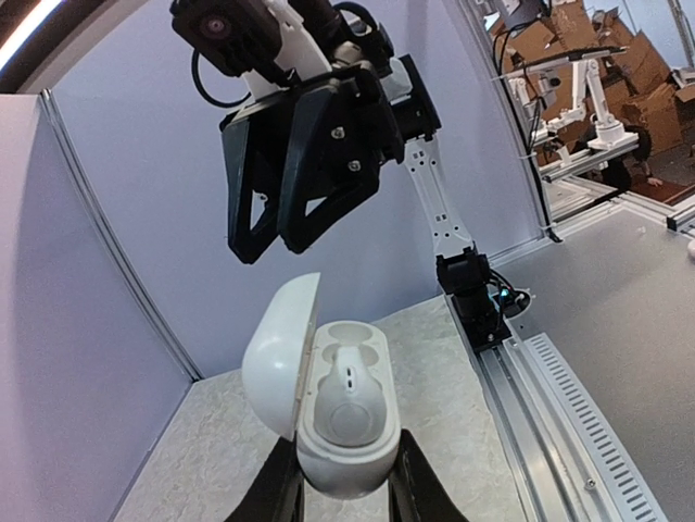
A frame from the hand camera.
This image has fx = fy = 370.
farther from camera (the surface at (46, 286) vs the surface at (250, 294)) - the surface at (250, 294)
depth of the surface at (342, 301) - 88.3 cm
the surface at (167, 206) depth - 84.0 cm
